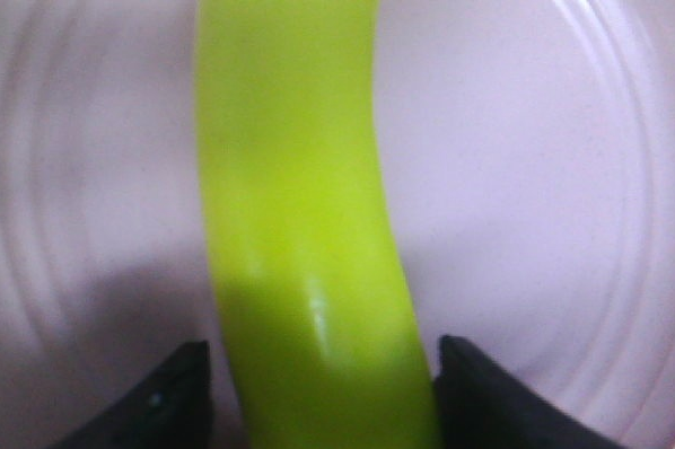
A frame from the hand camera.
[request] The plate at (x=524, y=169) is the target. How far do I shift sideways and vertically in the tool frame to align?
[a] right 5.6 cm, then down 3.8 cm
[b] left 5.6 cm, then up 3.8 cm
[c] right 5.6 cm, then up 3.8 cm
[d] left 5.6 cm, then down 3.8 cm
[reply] [c] right 5.6 cm, then up 3.8 cm
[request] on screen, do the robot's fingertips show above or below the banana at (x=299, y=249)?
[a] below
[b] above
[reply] [a] below
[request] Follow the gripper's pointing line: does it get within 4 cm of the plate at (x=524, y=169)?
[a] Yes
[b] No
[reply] [b] No
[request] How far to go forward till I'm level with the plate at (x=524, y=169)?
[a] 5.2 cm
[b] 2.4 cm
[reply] [a] 5.2 cm
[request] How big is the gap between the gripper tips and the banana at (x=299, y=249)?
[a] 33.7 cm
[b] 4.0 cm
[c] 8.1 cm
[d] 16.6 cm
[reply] [b] 4.0 cm
